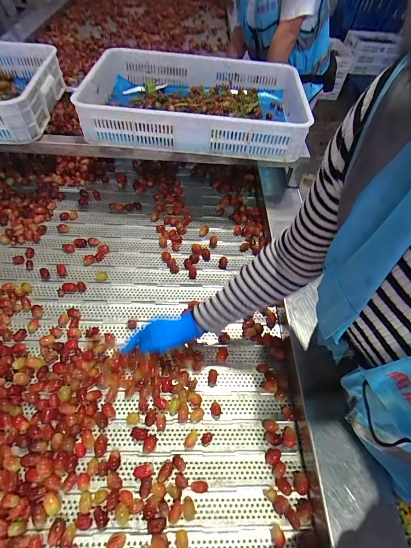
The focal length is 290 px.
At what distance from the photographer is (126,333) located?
64.3 centimetres

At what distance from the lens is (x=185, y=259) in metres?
0.78

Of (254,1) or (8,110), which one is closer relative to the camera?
(8,110)

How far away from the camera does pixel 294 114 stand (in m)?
0.88

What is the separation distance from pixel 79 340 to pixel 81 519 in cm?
30.6

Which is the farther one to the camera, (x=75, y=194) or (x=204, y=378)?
(x=75, y=194)

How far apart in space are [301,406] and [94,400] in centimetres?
40.4

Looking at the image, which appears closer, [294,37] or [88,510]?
[88,510]

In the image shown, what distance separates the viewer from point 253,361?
0.62 meters

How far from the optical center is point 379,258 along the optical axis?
25.9 cm

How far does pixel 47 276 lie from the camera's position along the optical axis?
2.353 feet

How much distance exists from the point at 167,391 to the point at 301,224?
0.41 m

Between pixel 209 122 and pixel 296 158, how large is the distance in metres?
0.26

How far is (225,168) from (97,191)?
1.488 feet

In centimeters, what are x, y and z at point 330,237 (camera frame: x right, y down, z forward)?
(16.2, -4.7, 37.0)

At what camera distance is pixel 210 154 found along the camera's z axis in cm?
79.1

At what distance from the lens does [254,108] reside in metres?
0.89

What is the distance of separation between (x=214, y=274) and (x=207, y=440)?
1.262ft

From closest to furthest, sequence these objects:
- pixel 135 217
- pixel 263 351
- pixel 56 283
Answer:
pixel 263 351
pixel 56 283
pixel 135 217

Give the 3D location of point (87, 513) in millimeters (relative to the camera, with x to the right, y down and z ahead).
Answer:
(-189, 383, 460)

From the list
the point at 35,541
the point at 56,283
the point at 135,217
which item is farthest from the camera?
the point at 135,217

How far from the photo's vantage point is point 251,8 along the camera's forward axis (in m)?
1.05

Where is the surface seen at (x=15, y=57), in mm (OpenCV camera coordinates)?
(-602, -688, 912)
